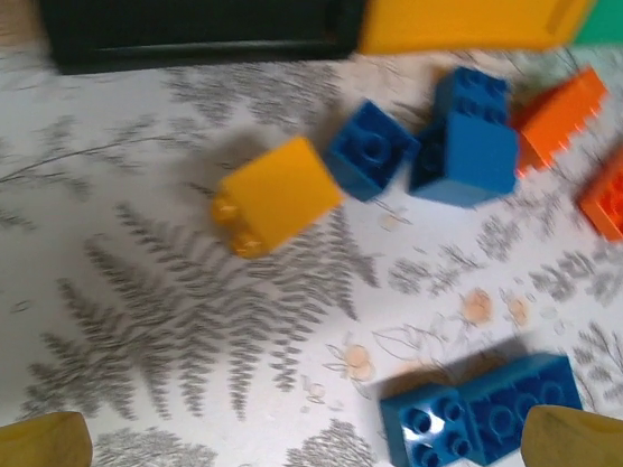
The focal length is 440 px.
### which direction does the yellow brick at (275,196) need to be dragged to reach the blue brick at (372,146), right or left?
Right

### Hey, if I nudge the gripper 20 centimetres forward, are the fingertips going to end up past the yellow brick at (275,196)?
Yes

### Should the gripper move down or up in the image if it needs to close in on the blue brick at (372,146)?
Up

